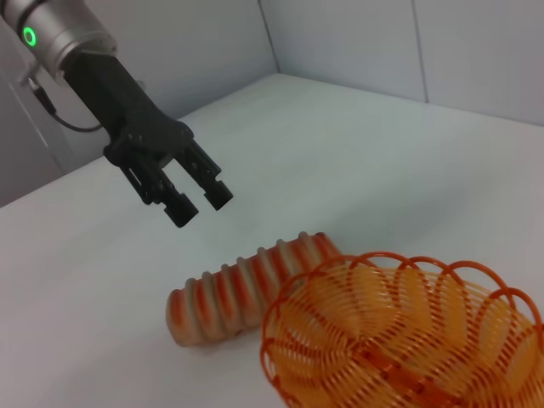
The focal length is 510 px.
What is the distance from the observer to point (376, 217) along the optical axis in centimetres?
47.4

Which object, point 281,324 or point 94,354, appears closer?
point 281,324

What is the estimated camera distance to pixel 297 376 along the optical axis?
33.1 centimetres

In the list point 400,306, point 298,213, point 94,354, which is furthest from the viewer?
point 298,213

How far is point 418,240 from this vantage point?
1.405 feet

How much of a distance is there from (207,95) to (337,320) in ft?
2.24

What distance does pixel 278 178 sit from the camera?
60.1 cm

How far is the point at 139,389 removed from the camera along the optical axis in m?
0.39

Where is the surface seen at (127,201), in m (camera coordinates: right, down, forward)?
(-0.200, -0.006, 0.685)

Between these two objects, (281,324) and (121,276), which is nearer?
(281,324)

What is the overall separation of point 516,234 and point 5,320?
0.48m

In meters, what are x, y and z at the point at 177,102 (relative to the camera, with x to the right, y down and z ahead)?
(-0.182, -0.186, 0.934)

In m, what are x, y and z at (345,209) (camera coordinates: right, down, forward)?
(0.066, 0.004, 0.501)

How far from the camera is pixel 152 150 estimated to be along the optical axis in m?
0.36

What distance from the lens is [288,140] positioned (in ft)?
2.25

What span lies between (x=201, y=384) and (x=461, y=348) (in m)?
0.18

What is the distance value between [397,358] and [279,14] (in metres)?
0.70

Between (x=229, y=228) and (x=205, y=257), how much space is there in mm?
48

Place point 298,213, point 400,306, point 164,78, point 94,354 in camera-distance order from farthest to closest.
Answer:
point 164,78
point 298,213
point 94,354
point 400,306

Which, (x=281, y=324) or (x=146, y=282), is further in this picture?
(x=146, y=282)

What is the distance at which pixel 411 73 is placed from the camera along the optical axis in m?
0.64

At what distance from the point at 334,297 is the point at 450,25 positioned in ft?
1.13

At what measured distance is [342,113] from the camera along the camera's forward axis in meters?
0.71
